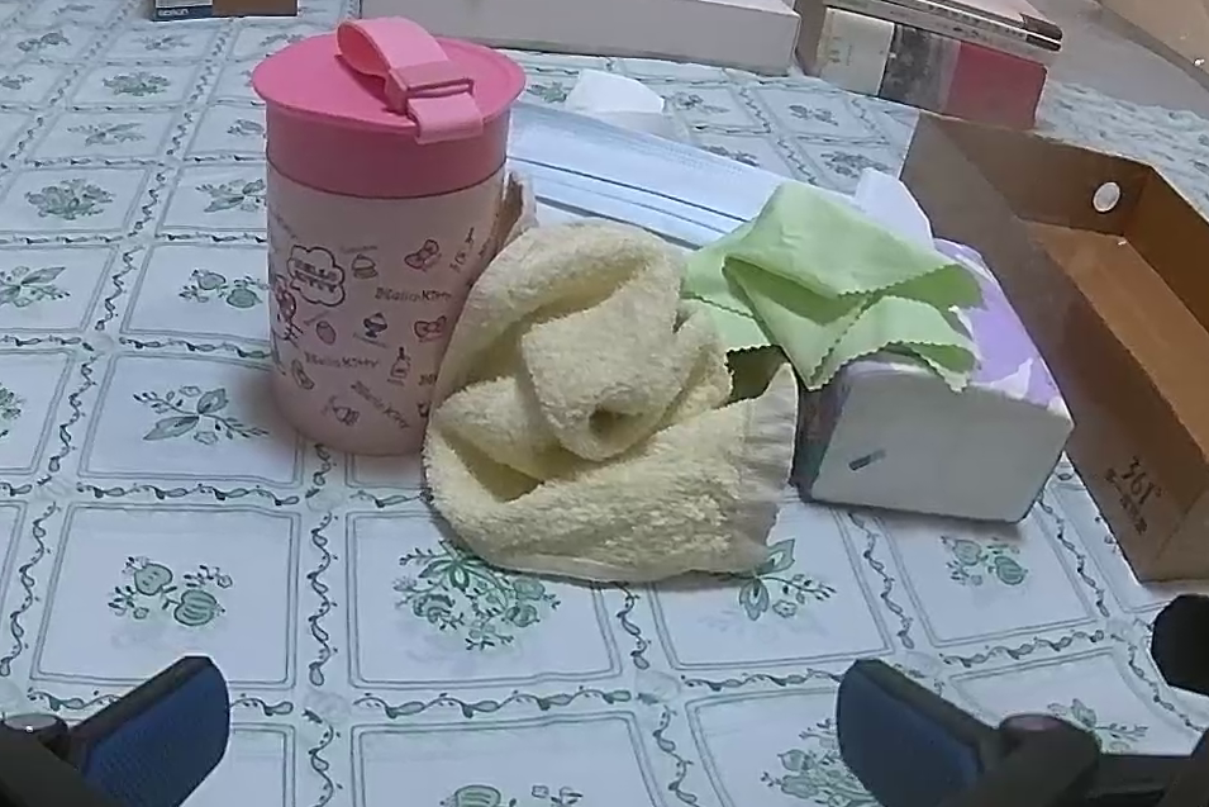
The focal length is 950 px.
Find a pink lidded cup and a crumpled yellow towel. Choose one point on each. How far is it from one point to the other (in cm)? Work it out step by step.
Pink lidded cup: at (377, 229), depth ≈ 29.4 cm
Crumpled yellow towel: at (596, 408), depth ≈ 29.8 cm
Gap across the image ≈ 9.0 cm
Depth gap = 29.8 − 29.4 = 0.4 cm
Straight-line distance = √(gap across the image² + depth gap²) = √(9.0² + 0.4²) = 9.0 cm
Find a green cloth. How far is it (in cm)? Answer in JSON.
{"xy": [827, 281], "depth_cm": 33.5}
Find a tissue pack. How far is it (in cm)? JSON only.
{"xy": [939, 422], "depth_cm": 32.5}
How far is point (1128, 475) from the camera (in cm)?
35.6
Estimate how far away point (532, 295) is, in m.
0.317
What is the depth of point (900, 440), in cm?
33.2
